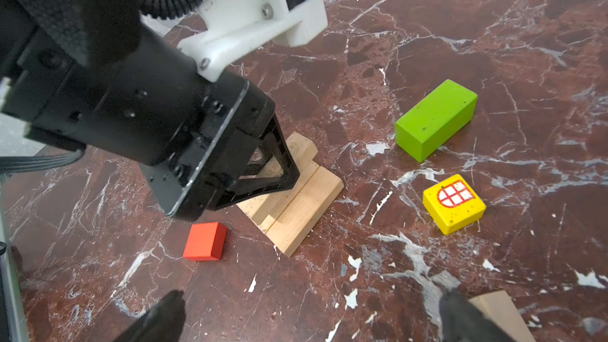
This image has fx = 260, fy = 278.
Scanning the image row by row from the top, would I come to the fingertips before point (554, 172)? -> No.
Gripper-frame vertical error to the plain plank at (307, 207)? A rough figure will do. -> Down by 2 in.
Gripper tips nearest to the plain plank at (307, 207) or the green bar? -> The plain plank.
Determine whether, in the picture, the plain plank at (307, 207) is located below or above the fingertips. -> Above.
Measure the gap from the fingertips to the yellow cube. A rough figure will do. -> Around 5 in.
